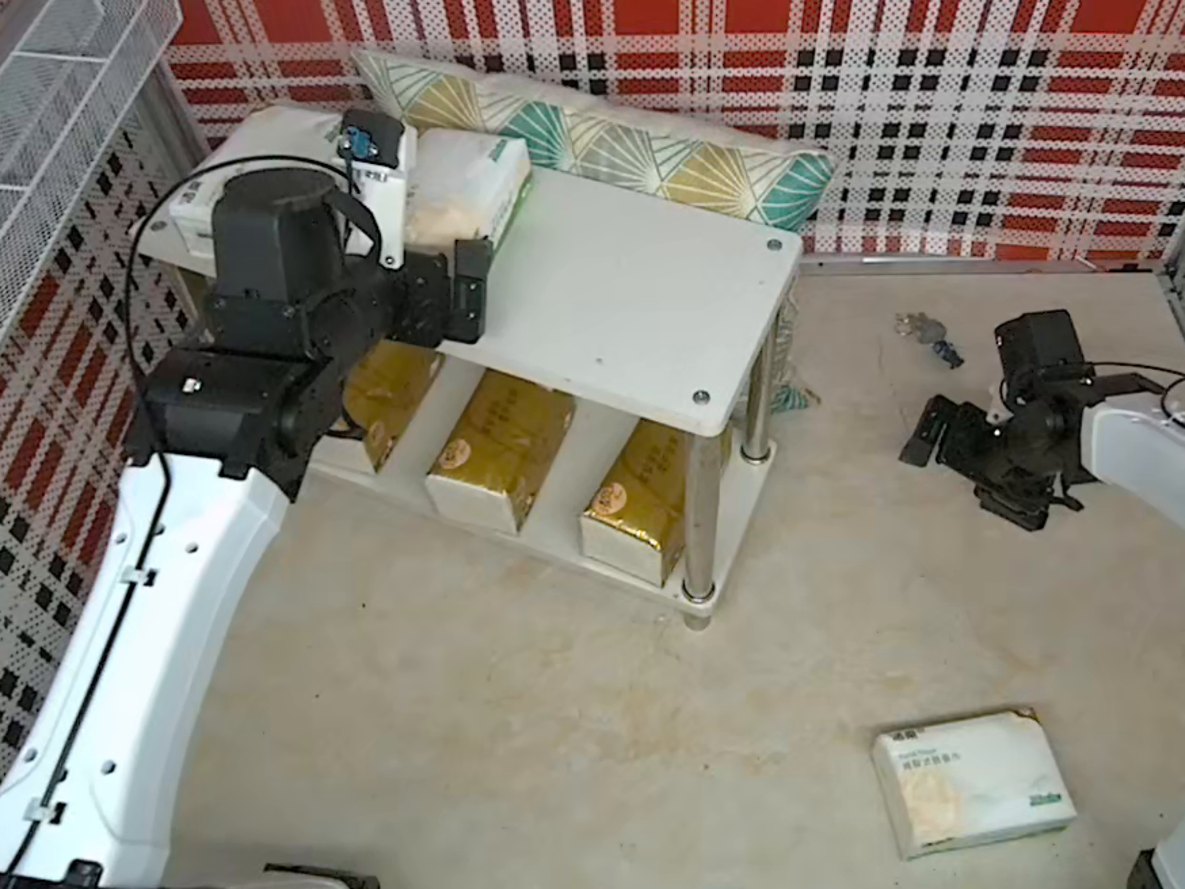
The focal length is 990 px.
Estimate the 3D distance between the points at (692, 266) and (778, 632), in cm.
38.6
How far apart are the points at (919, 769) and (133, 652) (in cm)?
60.6
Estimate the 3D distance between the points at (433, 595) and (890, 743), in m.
0.442
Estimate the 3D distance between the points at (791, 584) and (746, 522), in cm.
7.8
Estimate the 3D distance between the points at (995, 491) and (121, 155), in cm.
93.2
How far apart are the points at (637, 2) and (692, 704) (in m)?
0.687
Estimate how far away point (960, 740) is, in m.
0.817
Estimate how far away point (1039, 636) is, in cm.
92.0
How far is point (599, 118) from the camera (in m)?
0.831
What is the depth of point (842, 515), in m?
1.009
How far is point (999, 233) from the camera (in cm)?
126.7
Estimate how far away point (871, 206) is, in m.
1.250
